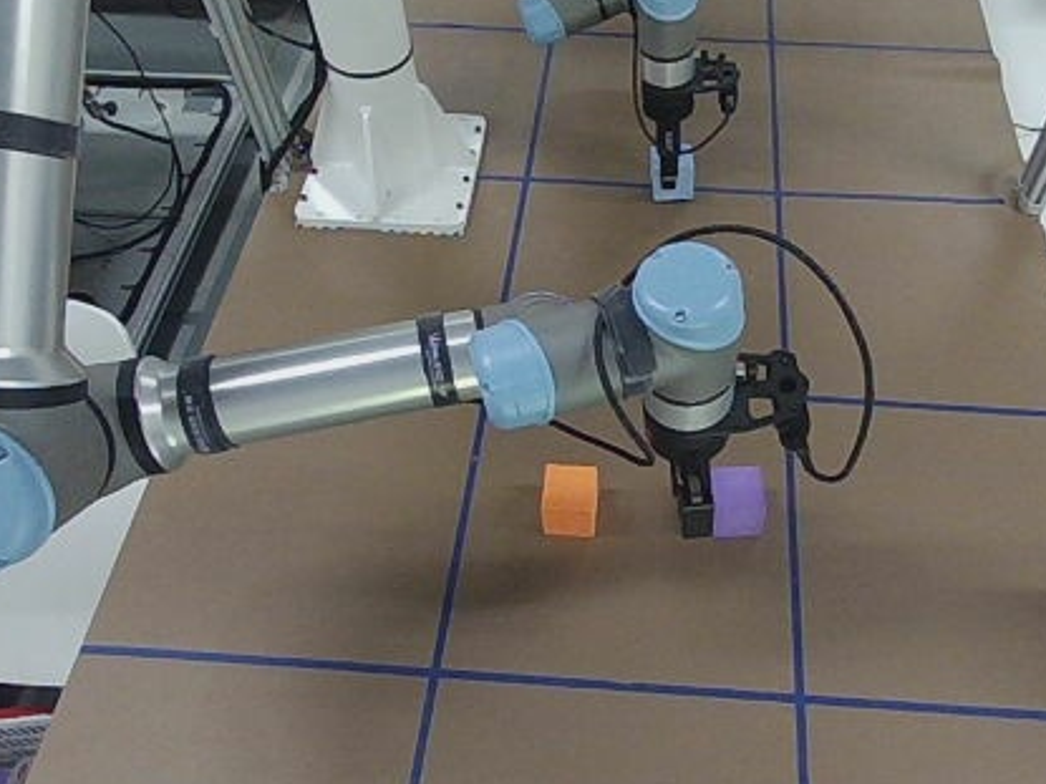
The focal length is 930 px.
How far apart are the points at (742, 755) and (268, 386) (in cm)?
60.1
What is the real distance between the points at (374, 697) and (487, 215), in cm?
74.4
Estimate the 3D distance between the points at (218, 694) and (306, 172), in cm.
81.9
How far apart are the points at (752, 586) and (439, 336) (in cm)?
51.9
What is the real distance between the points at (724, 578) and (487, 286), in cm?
55.3
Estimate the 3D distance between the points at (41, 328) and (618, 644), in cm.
65.5
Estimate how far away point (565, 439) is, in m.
1.191
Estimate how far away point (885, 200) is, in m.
1.449
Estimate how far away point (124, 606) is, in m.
1.059
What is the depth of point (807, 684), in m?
1.009
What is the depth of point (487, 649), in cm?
103.5
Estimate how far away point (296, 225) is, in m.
1.402
